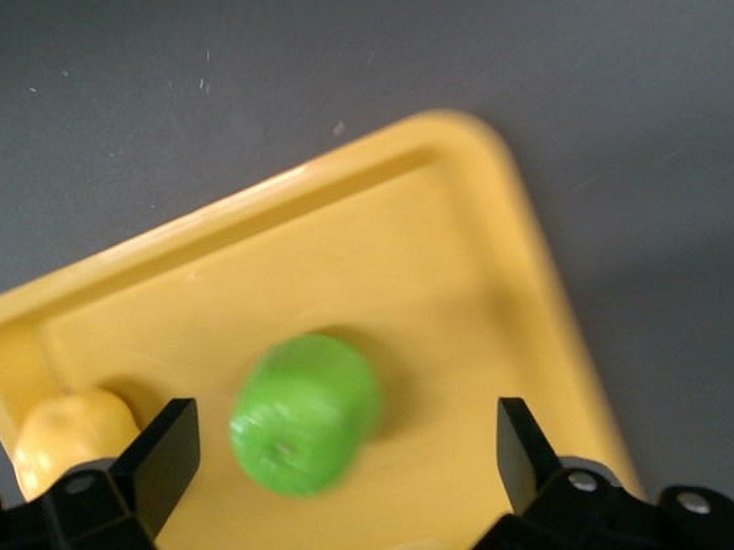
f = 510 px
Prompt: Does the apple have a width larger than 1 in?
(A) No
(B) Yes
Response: (B)

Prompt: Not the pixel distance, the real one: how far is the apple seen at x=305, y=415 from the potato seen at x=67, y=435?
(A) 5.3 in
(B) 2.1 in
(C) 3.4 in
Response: (A)

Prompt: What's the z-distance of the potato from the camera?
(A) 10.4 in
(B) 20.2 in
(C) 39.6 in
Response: (A)

